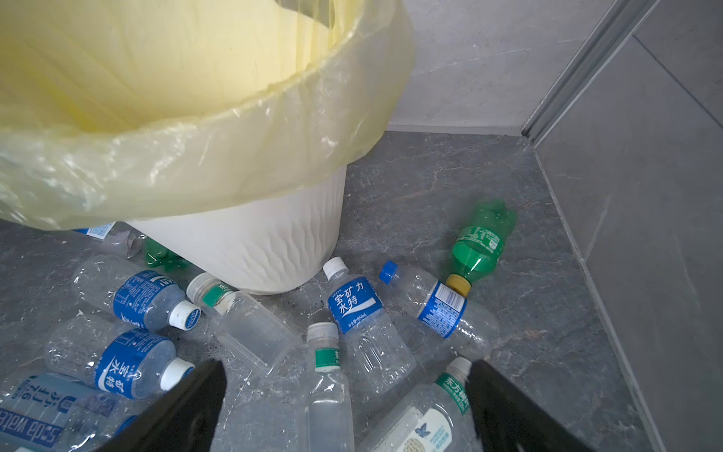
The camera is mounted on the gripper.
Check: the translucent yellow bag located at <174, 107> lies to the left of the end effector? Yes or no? Yes.
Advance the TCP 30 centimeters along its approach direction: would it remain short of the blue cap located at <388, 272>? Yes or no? No.
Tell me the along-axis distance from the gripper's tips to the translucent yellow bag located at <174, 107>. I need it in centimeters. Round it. 29
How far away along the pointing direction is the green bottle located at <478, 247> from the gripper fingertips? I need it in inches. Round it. 9
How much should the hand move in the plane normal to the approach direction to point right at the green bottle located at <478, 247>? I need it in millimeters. 189 right, 96 down
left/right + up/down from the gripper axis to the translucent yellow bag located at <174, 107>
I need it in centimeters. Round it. 21 left, 7 up
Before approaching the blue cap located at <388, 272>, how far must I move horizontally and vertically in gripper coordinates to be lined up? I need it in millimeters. 63 right, 127 down
